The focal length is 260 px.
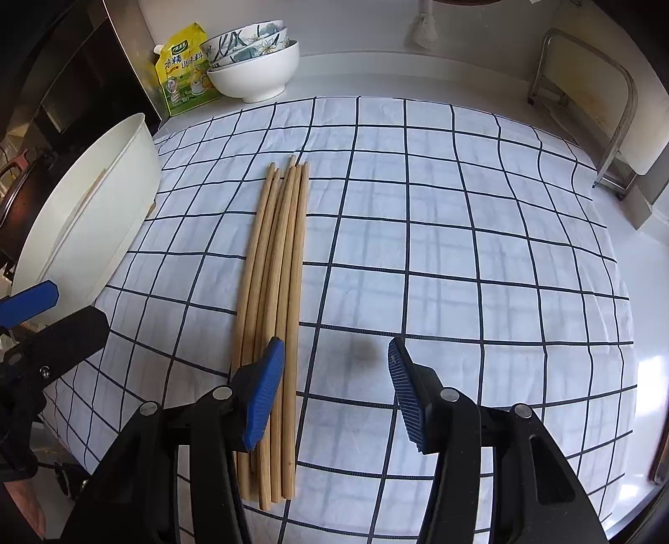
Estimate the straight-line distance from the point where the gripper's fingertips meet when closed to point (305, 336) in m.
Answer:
0.022

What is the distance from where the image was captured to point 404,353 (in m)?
0.102

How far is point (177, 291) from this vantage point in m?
0.161

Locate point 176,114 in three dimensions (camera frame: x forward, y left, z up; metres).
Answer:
(0.342, 0.308, 0.330)

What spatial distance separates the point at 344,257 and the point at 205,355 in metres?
0.106

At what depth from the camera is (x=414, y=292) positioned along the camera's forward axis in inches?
5.64

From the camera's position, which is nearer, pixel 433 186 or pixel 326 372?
pixel 326 372

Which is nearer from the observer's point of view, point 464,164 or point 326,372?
point 326,372

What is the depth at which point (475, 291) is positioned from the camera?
0.139 m

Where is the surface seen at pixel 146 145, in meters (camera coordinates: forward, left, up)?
(0.176, 0.190, 0.139)

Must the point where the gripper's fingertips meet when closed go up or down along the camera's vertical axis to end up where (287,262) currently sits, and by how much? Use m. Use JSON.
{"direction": "up", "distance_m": 0.050}

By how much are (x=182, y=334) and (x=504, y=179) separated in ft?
0.915

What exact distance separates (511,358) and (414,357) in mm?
61

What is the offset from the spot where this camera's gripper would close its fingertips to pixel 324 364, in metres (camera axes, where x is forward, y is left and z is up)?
(0.002, 0.007, -0.005)

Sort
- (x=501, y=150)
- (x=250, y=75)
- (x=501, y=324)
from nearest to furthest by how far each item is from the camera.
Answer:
1. (x=501, y=324)
2. (x=501, y=150)
3. (x=250, y=75)

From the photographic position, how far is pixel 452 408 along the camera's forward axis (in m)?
0.068

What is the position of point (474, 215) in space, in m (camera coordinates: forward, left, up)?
(0.161, -0.100, 0.050)

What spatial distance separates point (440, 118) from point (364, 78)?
7.60 inches

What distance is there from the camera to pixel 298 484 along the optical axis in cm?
10.4

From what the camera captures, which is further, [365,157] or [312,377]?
[365,157]

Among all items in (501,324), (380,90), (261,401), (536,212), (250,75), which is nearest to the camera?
(261,401)

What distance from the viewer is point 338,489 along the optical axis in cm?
10.1

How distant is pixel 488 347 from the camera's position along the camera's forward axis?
0.123m

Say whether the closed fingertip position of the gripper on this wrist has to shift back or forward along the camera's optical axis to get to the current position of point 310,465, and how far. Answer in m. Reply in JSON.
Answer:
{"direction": "back", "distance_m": 0.021}

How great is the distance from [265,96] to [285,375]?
356 mm

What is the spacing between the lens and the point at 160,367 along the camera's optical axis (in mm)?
137

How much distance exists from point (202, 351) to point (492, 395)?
0.564 ft
